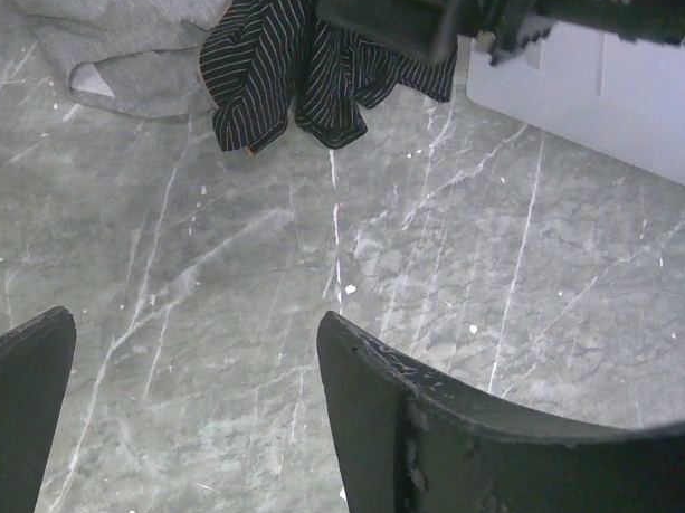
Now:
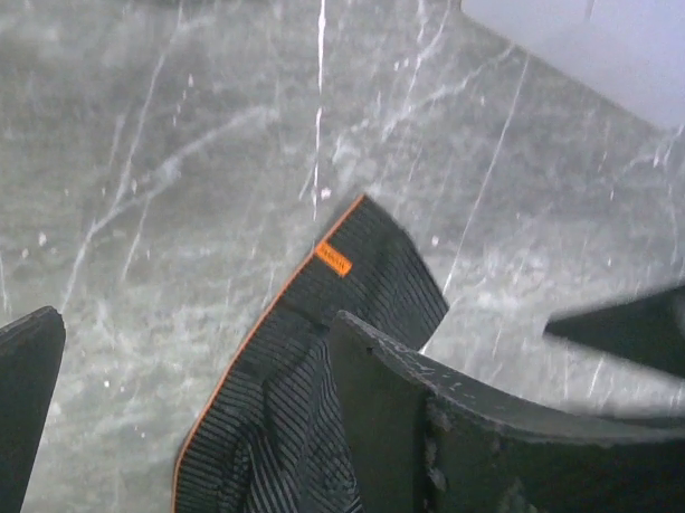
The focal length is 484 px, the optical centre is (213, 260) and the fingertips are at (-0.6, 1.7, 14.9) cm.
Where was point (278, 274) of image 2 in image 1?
[308, 378]
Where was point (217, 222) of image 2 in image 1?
[240, 329]
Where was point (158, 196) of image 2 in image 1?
[177, 307]
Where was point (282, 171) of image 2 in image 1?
[302, 271]
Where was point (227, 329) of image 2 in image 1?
[258, 442]
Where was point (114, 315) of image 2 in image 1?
[137, 436]
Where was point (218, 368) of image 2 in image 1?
[251, 486]
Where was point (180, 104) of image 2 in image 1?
[195, 214]
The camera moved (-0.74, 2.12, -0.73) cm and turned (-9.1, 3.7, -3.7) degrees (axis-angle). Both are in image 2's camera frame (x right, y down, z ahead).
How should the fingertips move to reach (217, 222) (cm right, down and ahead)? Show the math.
Same point in image 1: (240, 329)
Lens distortion: small
Without the rotation = (240, 329) rotated by (9.1, -3.7, 3.7) degrees = (207, 252)
Shift in y = 252 - 222 = 30 px
Pixels from centre = 252 - 260 = -8 px
Depth = (focal length * move down - pixels from centre * move ahead) / shift = (484 * 2.12 - (-8) * (-0.73)) / 30 = (1026.08 - 5.84) / 30 = 1020.24 / 30 = 34.0 cm
Right of the camera = (x - centre x) * depth / focal length = (217 - 213) * 34.0 / 484 = 0.3 cm
Down from the camera = (y - centre y) * depth / focal length = (222 - 260) * 34.0 / 484 = -2.7 cm
From the fingertips = (right, down, depth) - fingertips = (0.3, -2.7, 34.0) - (-0.6, 1.7, 14.9) = (0.9, -4.4, 19.1) cm
Would the fingertips close on that exact spot? no
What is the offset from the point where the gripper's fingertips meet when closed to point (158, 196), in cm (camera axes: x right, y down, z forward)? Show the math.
Same point in image 1: (177, 307)
Lens distortion: small
Without the rotation = (177, 307) rotated by (9.1, -3.7, 3.7) degrees = (145, 227)
Shift in y = 227 - 196 = 31 px
Pixels from centre = 227 - 260 = -33 px
Depth = (focal length * move down - pixels from centre * move ahead) / shift = (484 * 2.12 - (-33) * (-0.73)) / 31 = (1026.08 - 24.09) / 31 = 1001.99 / 31 = 32.3 cm
Right of the camera = (x - centre x) * depth / focal length = (158 - 213) * 32.3 / 484 = -3.7 cm
Down from the camera = (y - centre y) * depth / focal length = (196 - 260) * 32.3 / 484 = -4.3 cm
From the fingertips = (right, down, depth) - fingertips = (-3.7, -4.3, 32.3) - (-0.6, 1.7, 14.9) = (-3.1, -6.0, 17.4) cm
Would the fingertips close on that exact spot? no
